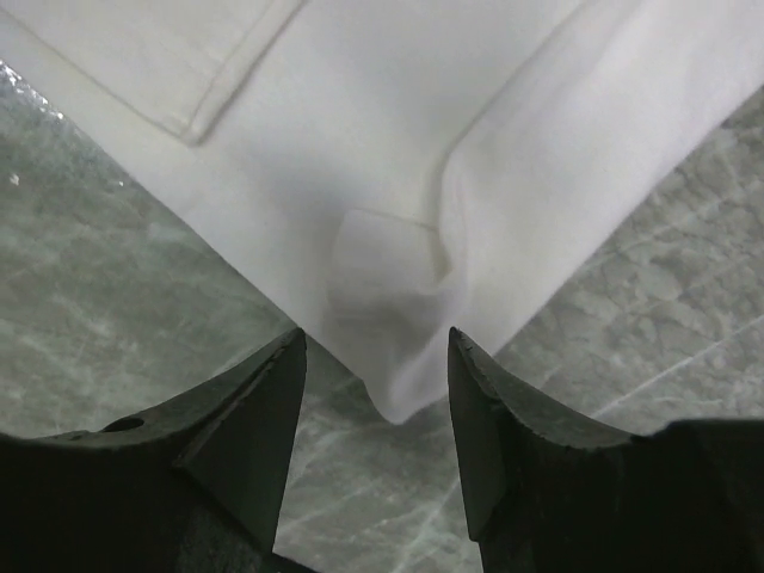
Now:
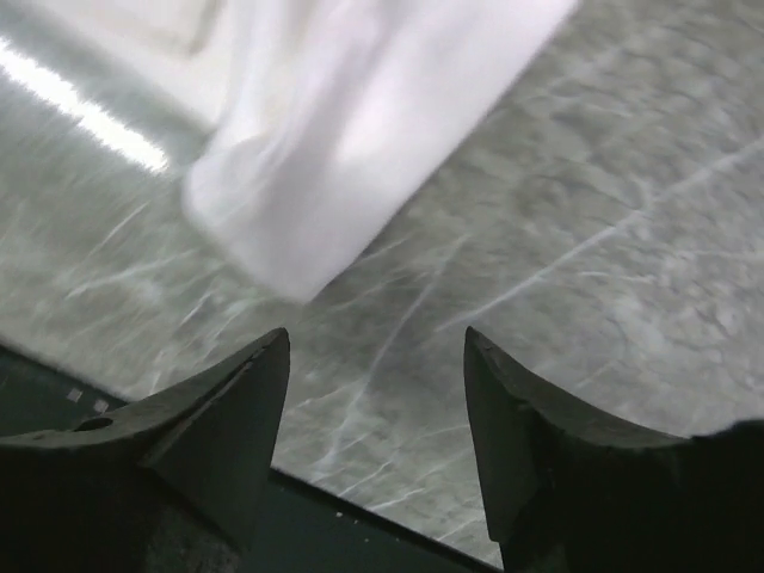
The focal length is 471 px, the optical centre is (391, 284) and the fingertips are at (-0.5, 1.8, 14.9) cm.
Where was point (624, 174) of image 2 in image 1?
[709, 310]
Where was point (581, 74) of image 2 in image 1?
[683, 222]
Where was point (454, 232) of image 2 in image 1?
[546, 365]
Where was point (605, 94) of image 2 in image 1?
[702, 240]
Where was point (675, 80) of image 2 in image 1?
out of view
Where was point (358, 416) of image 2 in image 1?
[431, 532]
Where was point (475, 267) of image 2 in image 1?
[561, 396]
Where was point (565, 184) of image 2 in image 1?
[653, 320]
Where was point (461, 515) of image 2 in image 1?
out of view
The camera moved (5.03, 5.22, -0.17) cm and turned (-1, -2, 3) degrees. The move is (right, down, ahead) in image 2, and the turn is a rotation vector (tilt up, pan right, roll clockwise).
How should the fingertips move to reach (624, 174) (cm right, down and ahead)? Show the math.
In image 1: (709, 310)
Lens distortion: small
With the camera's turn undone = (709, 310) rotated by (1, 2, -3) degrees = (734, 285)
Shift in y = 285 - 174 = 111 px
Pixels from centre = 285 - 284 = 1 px
Depth = (focal length * move down - pixels from centre * move ahead) / shift = (471 * 5.22 - 1 * (-0.17)) / 111 = (2458.62 - (-0.17)) / 111 = 2458.79 / 111 = 22.2 cm
Right of the camera = (x - centre x) * depth / focal length = (624 - 391) * 22.2 / 471 = 11.0 cm
Down from the camera = (y - centre y) * depth / focal length = (174 - 284) * 22.2 / 471 = -5.2 cm
From the fingertips = (right, down, depth) - fingertips = (11.0, -5.2, 22.2) - (-0.5, 1.8, 14.9) = (11.5, -7.0, 7.3) cm
If I closed now, would that point be between the fingertips? no
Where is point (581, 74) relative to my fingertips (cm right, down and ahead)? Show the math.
In image 1: (683, 222)
Lens distortion: small
With the camera's turn undone = (683, 222) rotated by (1, 2, -3) degrees = (703, 196)
Shift in x = 703 - 581 = 122 px
Pixels from centre = 703 - 391 = 312 px
Depth = (focal length * move right - pixels from centre * move ahead) / shift = (471 * 5.03 - 312 * (-0.17)) / 122 = (2369.13 - (-53.04)) / 122 = 2422.17 / 122 = 19.9 cm
Right of the camera = (x - centre x) * depth / focal length = (581 - 391) * 19.9 / 471 = 8.0 cm
Down from the camera = (y - centre y) * depth / focal length = (74 - 284) * 19.9 / 471 = -8.9 cm
From the fingertips = (right, down, depth) - fingertips = (8.0, -8.9, 19.9) - (-0.5, 1.8, 14.9) = (8.5, -10.7, 5.0) cm
If I closed now, would that point be between the fingertips? no
